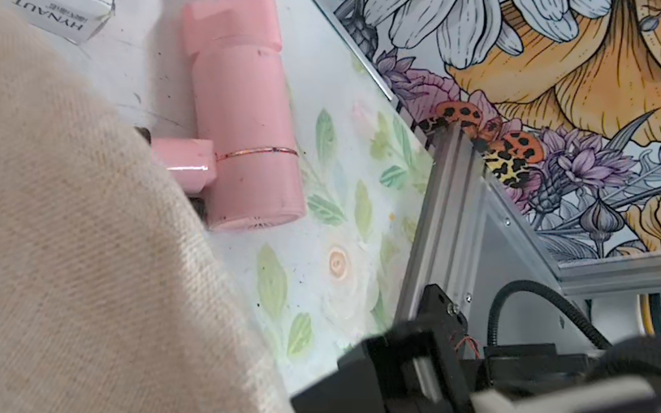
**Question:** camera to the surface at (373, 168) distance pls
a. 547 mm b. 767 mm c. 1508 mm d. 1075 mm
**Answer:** a

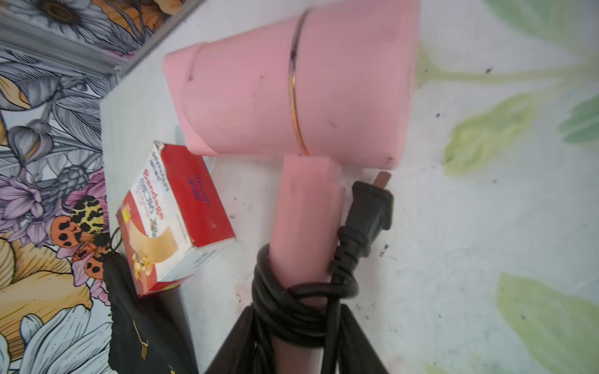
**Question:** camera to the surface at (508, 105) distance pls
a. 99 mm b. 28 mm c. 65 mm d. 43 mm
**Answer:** a

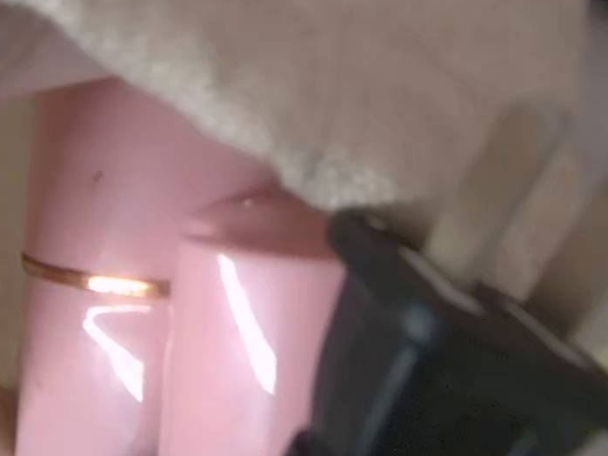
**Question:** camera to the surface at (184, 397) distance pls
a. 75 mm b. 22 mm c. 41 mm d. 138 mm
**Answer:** a

